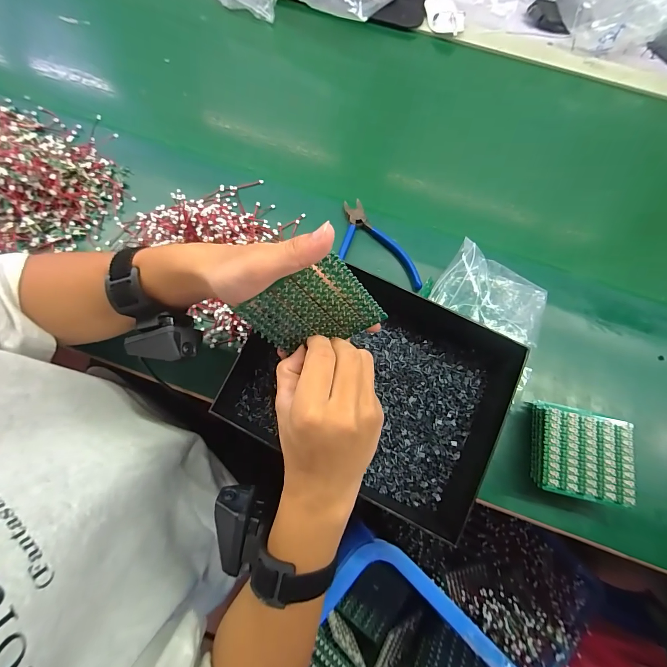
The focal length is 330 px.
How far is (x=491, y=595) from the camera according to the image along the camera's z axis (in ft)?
1.783

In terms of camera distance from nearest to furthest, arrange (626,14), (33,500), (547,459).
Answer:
1. (33,500)
2. (547,459)
3. (626,14)

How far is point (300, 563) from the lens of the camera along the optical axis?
233 mm

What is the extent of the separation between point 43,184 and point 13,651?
45.9 centimetres

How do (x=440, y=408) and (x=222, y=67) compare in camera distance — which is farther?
(x=222, y=67)

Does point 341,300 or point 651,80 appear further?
point 651,80

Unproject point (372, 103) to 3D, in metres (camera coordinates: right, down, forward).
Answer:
(0.074, -0.431, 0.625)

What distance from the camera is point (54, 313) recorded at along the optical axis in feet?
0.938

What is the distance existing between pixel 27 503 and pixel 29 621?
59mm

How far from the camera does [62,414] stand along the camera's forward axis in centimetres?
28.3

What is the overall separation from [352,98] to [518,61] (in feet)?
0.953

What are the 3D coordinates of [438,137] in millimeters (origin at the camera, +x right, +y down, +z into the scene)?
(216, -401, 684)

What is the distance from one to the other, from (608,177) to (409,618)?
87.5cm

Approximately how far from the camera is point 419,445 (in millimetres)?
331

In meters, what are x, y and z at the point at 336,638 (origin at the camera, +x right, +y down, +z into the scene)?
(0.004, 0.399, 0.437)

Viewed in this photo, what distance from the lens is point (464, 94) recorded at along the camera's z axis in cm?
61.0

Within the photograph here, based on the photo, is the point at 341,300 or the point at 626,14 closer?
the point at 341,300

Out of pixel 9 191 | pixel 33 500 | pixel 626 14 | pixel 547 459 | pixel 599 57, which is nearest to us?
pixel 33 500

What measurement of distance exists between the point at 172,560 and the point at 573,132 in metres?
0.921

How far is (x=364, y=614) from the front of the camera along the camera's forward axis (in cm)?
47.6

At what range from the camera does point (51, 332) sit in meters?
0.299

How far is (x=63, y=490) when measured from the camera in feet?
0.711

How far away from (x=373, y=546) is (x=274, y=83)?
74.0cm
